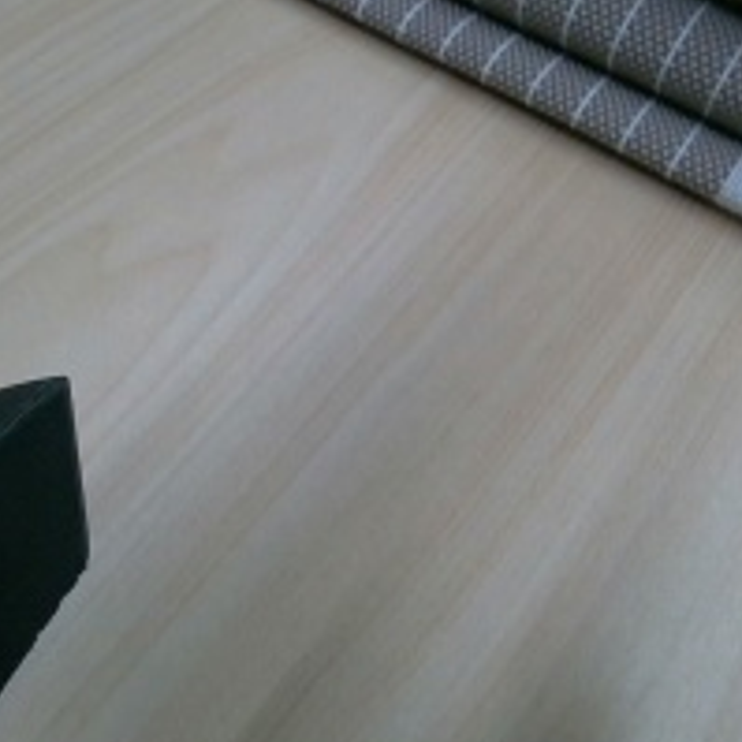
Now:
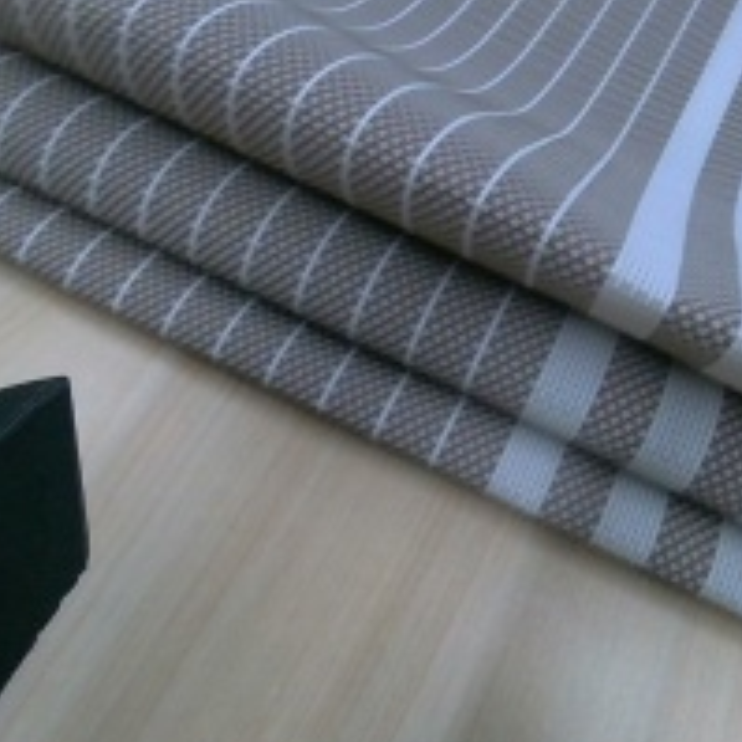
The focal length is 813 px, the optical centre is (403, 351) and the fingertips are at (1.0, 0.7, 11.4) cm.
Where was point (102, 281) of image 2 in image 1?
[388, 11]
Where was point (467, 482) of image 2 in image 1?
[702, 188]
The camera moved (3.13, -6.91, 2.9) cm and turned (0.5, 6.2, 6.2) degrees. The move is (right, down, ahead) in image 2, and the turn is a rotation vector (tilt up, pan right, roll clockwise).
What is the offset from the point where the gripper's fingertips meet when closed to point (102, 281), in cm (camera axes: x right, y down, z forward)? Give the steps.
In image 1: (388, 11)
Lens distortion: small
Without the rotation = (388, 11) rotated by (-0.5, -6.2, -6.2) degrees = (263, 24)
Parallax in y = 24 - 281 = -257 px
Pixels from centre = 24 - 351 = -327 px
Depth = (focal length * move down - pixels from centre * move ahead) / parallax = (813 * (-6.91) - (-327) * 2.9) / (-257) = (-5617.83 - (-948.3)) / (-257) = -4669.53 / (-257) = 18.2 cm
Right of the camera = (x - centre x) * depth / focal length = (102 - 403) * 18.2 / 813 = -6.7 cm
Down from the camera = (y - centre y) * depth / focal length = (281 - 351) * 18.2 / 813 = -1.6 cm
Offset = (right, down, depth) - fingertips = (-6.7, -1.6, 18.2) - (1.0, 0.7, 11.4) = (-7.7, -2.3, 6.8) cm
Between the fingers? no
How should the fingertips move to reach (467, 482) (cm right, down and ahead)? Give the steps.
In image 1: (702, 188)
Lens distortion: small
Without the rotation = (702, 188) rotated by (-0.5, -6.2, -6.2) degrees = (587, 175)
Parallax in y = 175 - 482 = -307 px
Pixels from centre = 175 - 351 = -176 px
Depth = (focal length * move down - pixels from centre * move ahead) / parallax = (813 * (-6.91) - (-176) * 2.9) / (-307) = (-5617.83 - (-510.4)) / (-307) = -5107.43 / (-307) = 16.6 cm
Right of the camera = (x - centre x) * depth / focal length = (467 - 403) * 16.6 / 813 = 1.3 cm
Down from the camera = (y - centre y) * depth / focal length = (482 - 351) * 16.6 / 813 = 2.7 cm
Offset = (right, down, depth) - fingertips = (1.3, 2.7, 16.6) - (1.0, 0.7, 11.4) = (0.3, 2.0, 5.2) cm
Between the fingers? no
